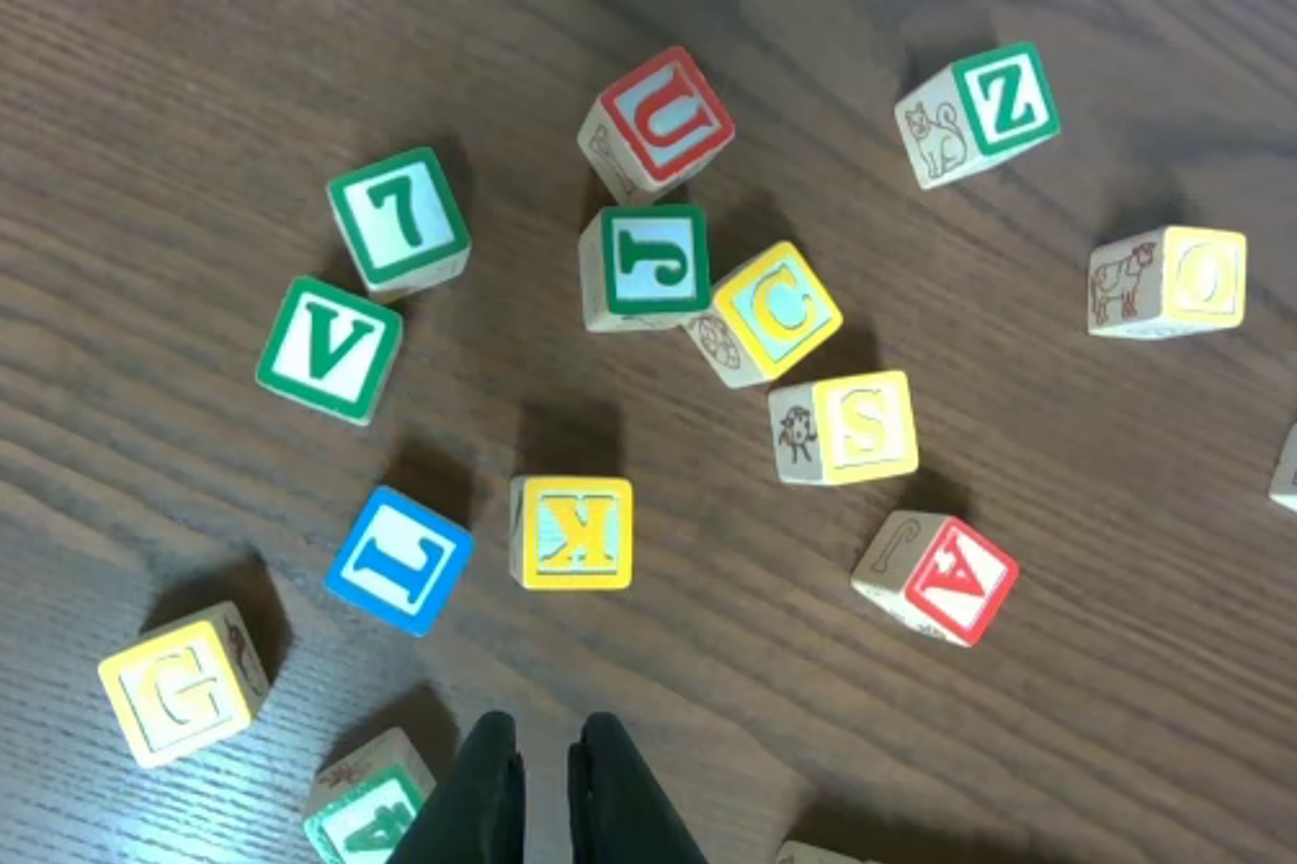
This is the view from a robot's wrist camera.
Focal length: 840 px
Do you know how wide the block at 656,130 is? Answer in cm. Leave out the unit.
4.0

